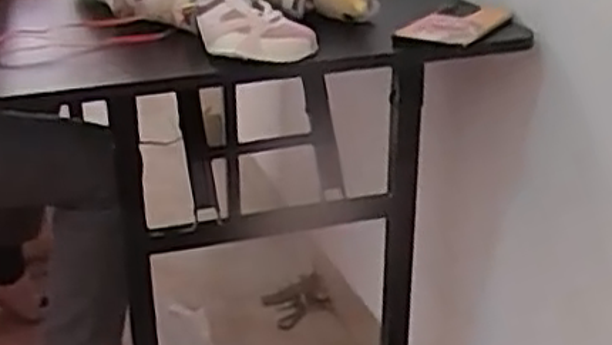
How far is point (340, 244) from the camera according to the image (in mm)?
1799

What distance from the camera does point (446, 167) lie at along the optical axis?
1227 millimetres

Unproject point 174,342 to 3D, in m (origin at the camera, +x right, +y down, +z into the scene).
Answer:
(-0.220, 0.284, 1.485)

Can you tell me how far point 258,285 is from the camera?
6.271ft

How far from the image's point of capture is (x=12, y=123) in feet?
4.52

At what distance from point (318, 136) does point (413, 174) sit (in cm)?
15.3

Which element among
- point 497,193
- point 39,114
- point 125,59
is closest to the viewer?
point 125,59

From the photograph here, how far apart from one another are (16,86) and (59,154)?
0.52 meters

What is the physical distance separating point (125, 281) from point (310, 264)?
647mm

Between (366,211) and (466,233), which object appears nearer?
(366,211)

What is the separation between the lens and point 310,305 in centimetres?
186.5

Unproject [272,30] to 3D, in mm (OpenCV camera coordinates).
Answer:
(-35, -149, 931)

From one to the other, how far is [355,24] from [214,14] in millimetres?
183

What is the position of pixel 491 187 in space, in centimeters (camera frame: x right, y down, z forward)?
(25.6, 2.1, 123.5)

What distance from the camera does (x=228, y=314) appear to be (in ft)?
6.27

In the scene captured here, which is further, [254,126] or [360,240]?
[360,240]

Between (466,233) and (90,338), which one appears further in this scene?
(90,338)

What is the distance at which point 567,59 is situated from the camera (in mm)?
1035

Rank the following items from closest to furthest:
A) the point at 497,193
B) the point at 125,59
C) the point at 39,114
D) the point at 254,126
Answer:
the point at 125,59, the point at 254,126, the point at 497,193, the point at 39,114

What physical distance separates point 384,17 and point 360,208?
268 mm

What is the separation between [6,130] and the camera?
1371mm

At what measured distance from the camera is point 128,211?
4.482 feet

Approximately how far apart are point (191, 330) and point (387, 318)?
0.33m
